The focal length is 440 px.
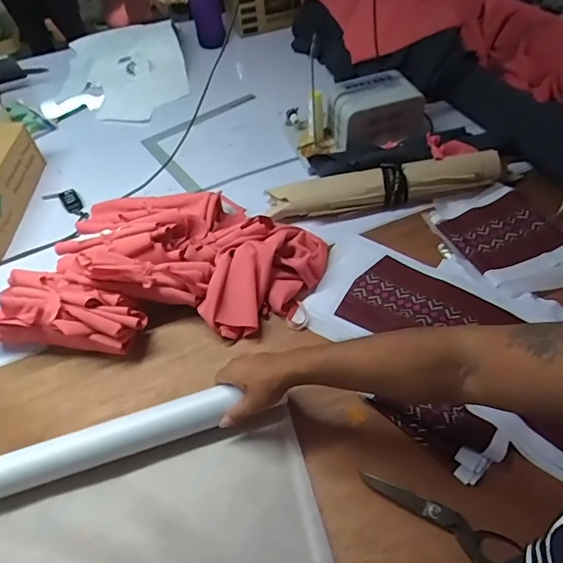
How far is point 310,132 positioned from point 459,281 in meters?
0.50

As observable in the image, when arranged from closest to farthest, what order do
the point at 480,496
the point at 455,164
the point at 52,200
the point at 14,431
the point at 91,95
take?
1. the point at 480,496
2. the point at 14,431
3. the point at 455,164
4. the point at 52,200
5. the point at 91,95

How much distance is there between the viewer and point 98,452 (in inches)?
23.69

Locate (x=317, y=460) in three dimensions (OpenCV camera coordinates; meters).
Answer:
(0.049, 0.247, 0.603)

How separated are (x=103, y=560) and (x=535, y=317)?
0.71m

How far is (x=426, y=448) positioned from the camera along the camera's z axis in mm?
598

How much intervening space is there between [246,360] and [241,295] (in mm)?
156

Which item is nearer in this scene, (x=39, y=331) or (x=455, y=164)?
(x=39, y=331)

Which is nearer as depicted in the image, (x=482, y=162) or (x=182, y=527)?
(x=182, y=527)

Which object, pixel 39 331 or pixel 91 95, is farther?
pixel 91 95

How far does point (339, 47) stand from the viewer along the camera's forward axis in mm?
1192

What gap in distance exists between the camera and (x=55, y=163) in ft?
3.62

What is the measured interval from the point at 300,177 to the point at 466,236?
387 mm

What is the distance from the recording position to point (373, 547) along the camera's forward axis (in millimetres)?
535

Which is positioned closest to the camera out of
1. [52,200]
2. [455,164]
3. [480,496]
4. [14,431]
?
[480,496]

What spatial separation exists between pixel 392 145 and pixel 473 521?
742 mm

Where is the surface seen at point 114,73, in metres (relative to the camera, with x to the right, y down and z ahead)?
(-0.512, -0.639, 1.348)

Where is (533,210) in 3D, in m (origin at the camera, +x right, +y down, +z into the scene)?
(0.501, -0.141, 0.870)

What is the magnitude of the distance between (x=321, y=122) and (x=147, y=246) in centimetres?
54.7

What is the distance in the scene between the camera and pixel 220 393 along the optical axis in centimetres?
63.0

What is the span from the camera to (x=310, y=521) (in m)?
0.56

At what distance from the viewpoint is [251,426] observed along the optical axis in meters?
0.65

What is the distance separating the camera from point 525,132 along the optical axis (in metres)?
0.94
